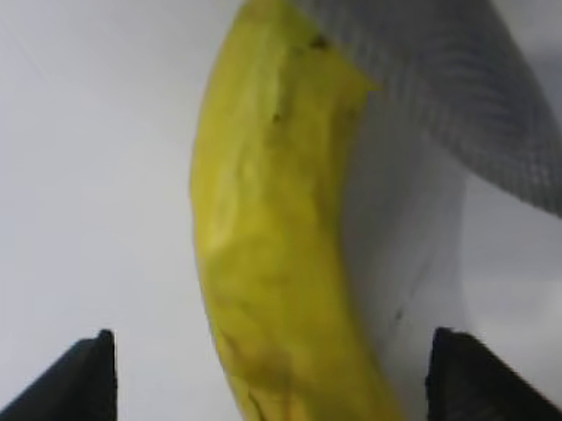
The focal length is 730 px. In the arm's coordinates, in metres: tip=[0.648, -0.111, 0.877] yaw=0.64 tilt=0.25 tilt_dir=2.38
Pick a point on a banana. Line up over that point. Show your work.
Banana: at (287, 377)
Spot straight below the gripper: (271, 340)
Gap right in the image ≈ 0.003 m
Gap up in the image ≈ -0.007 m
Image right, in the arm's axes = (cos(yaw), sin(yaw)) = (cos(0.64), sin(0.64)) = (0.802, 0.597)
Image up, in the arm's axes = (-sin(yaw), cos(yaw)) = (-0.597, 0.802)
Move = gap right * image right + gap up * image up = 0.003 * (0.802, 0.597) + (-0.007) * (-0.597, 0.802) = (0.007, -0.004) m
Target = tip + move = (0.648, -0.111) + (0.007, -0.004) = (0.655, -0.115) m
Length of the move = sqrt(0.007^2 + (-0.004)^2) = 0.008 m
Lined up already (within 0.02 m)? 0.008 < 0.02, so yes
